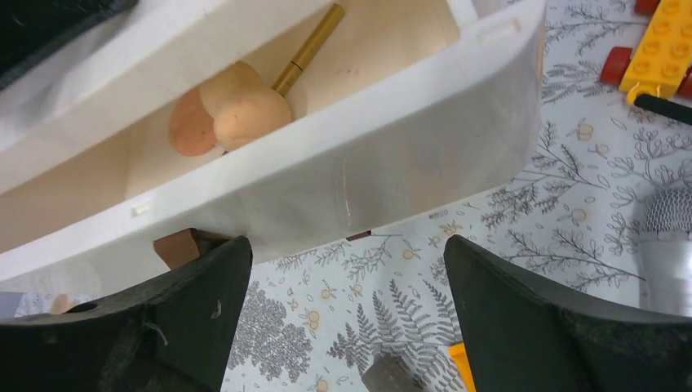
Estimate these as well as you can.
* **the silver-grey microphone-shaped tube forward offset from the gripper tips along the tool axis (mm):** 35
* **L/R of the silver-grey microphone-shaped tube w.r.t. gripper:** right
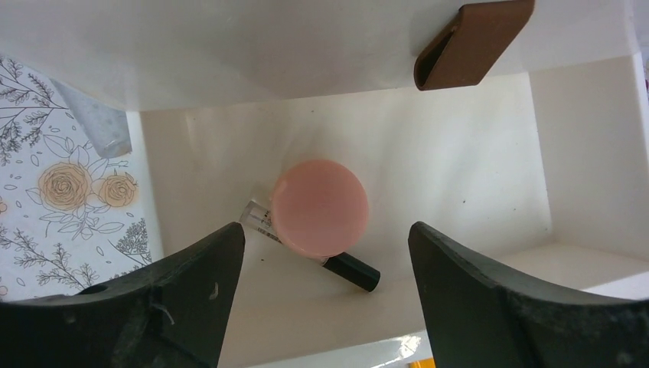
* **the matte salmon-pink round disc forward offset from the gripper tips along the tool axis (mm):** 26
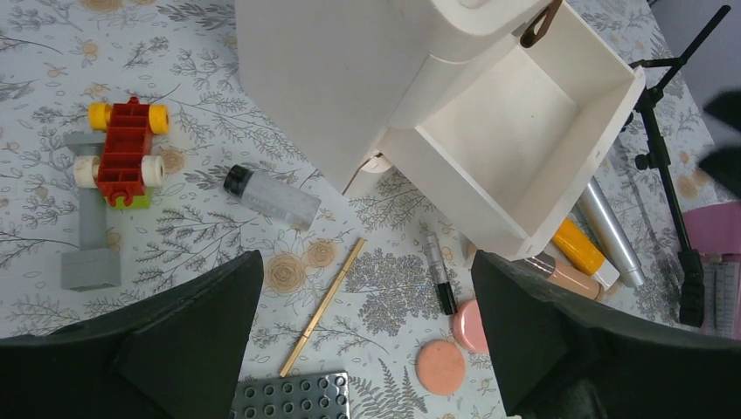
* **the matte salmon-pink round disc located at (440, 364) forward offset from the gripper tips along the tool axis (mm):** 45
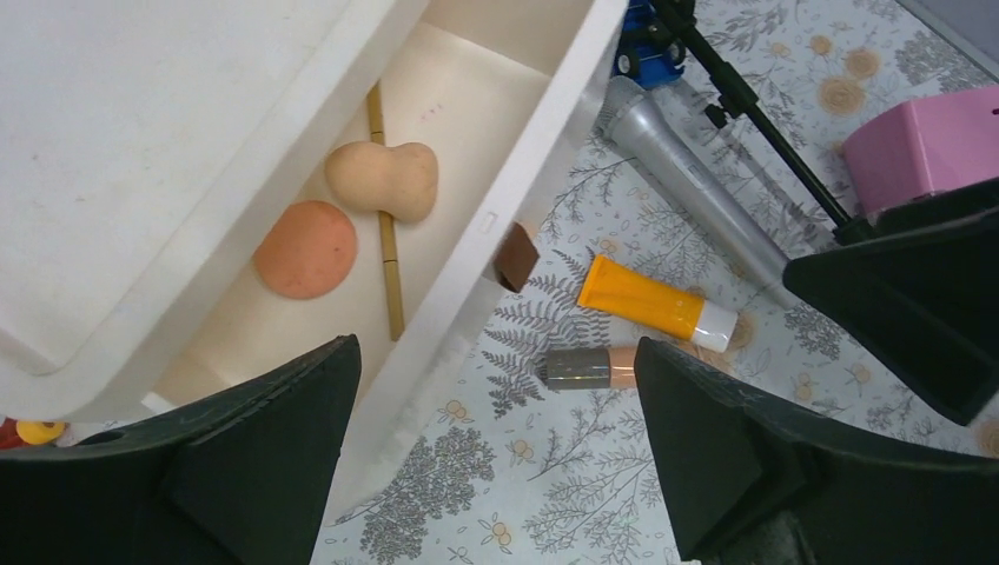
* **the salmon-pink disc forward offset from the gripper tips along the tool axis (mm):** 93
